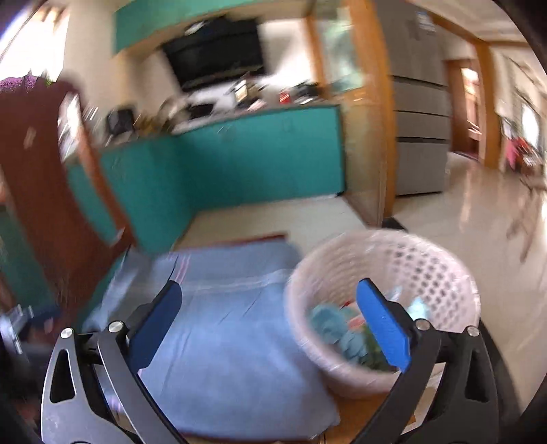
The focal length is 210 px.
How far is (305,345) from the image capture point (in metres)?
0.189

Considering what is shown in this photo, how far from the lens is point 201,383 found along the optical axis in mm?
191

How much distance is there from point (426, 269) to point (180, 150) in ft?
5.474

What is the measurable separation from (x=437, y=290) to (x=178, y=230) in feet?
4.908

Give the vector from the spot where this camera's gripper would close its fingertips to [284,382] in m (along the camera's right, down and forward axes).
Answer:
(0.014, 0.143, 0.056)

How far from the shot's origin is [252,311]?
293 millimetres

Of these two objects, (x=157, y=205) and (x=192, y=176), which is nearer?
(x=157, y=205)

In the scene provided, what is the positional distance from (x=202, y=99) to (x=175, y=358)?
79.58 inches

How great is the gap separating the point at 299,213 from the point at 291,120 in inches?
27.73

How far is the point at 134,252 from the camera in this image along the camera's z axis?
0.450 metres

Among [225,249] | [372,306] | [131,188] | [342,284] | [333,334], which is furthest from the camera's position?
[131,188]

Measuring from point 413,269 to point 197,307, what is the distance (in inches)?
15.37

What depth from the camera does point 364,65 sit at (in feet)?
2.672

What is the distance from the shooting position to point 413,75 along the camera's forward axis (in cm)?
105.3

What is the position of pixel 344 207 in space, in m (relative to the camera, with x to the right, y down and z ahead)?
(0.564, -0.111, 1.546)

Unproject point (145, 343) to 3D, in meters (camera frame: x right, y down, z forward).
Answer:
(-0.050, 0.049, 0.063)

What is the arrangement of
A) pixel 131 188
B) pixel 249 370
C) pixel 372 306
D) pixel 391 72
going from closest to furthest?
pixel 372 306 < pixel 249 370 < pixel 131 188 < pixel 391 72

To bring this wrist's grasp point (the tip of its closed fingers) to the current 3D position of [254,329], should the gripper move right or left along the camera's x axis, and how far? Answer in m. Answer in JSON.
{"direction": "left", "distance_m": 0.024}

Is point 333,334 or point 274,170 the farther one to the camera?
point 274,170

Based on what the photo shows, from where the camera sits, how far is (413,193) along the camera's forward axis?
148.8 cm

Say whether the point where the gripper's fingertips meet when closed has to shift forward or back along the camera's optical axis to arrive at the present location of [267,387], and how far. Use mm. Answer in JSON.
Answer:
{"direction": "forward", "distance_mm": 52}

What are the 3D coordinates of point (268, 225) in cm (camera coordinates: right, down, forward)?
(-1.7, 3.0, 147.0)

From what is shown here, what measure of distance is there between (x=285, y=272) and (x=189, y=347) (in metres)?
0.202

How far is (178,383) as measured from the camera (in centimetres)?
18.9

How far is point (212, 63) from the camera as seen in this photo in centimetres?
147.4

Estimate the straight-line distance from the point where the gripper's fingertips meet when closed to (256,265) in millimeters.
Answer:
267

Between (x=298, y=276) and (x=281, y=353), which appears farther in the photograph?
(x=298, y=276)
